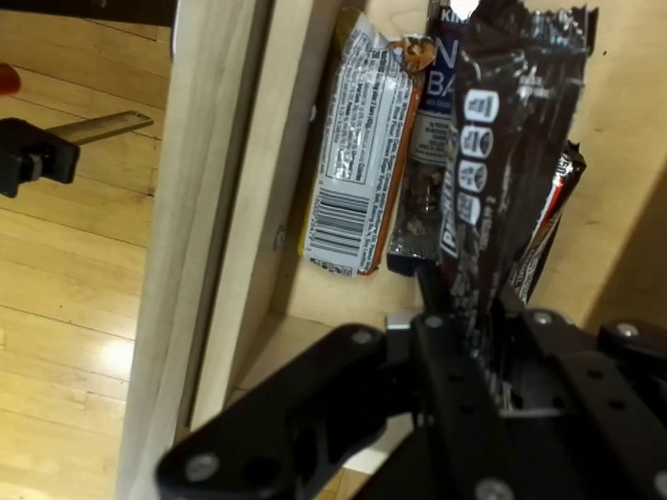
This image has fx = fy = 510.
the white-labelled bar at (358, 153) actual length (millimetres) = 115
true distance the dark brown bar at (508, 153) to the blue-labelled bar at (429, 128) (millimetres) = 128
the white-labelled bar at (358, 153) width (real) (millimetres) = 39
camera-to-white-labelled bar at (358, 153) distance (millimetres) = 234
